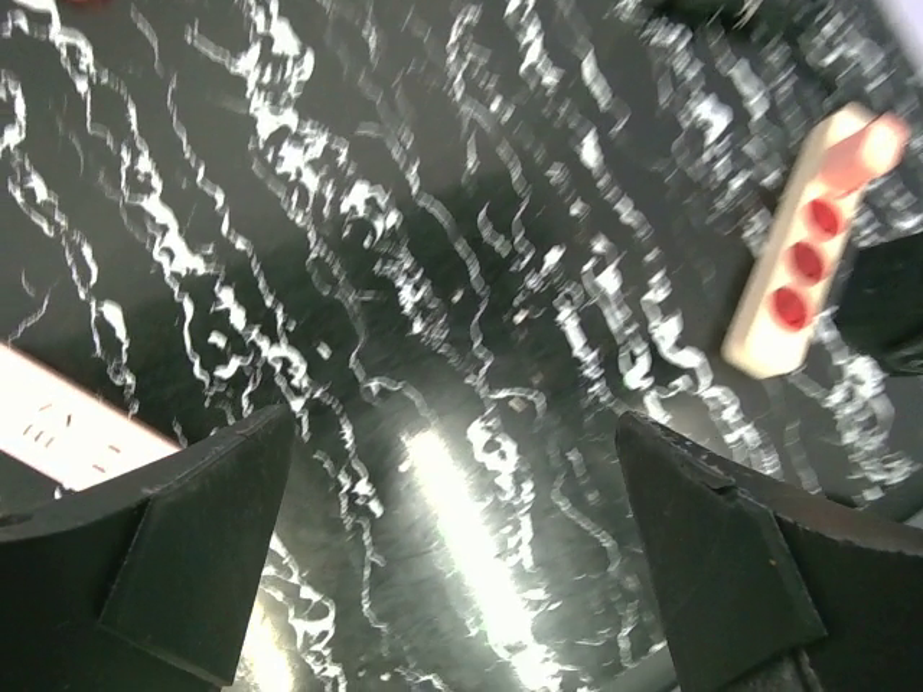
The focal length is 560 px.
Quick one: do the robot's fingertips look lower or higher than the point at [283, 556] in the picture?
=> In the picture, the robot's fingertips appear higher than the point at [283, 556].
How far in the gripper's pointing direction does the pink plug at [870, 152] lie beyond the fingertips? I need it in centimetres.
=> Estimated 30.9 cm.
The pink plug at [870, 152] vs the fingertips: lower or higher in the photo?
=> In the photo, the pink plug at [870, 152] appears higher than the fingertips.
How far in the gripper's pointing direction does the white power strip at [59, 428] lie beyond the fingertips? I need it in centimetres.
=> Estimated 8.3 cm.
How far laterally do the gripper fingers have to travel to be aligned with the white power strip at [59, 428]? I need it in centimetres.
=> Around 22.1 cm left.
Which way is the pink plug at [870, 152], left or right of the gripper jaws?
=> The pink plug at [870, 152]? right.
